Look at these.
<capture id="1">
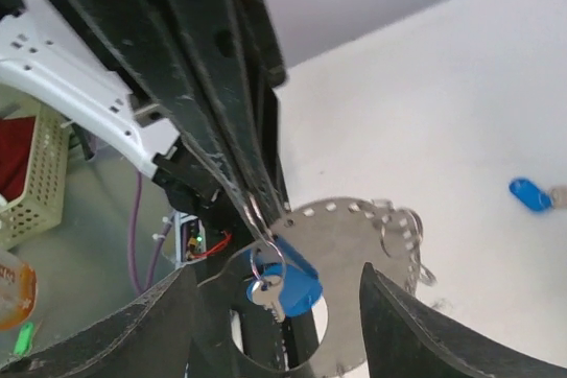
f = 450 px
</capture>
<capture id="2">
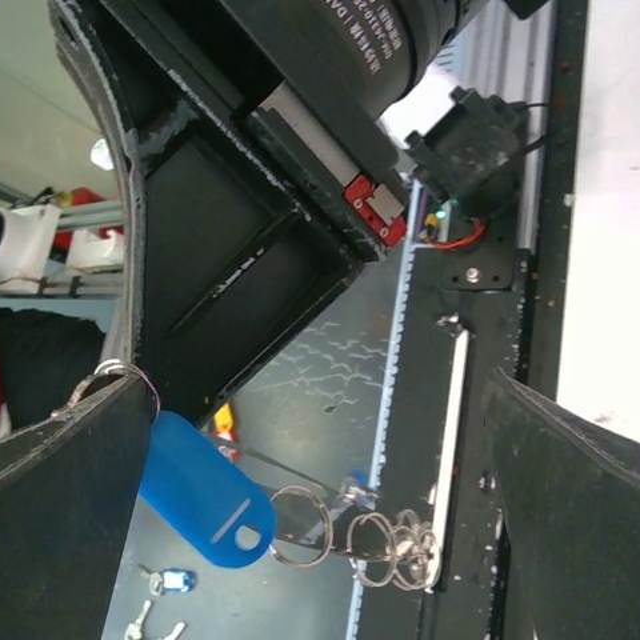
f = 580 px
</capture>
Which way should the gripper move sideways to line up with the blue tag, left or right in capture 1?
Right.

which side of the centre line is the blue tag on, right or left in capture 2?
Left.

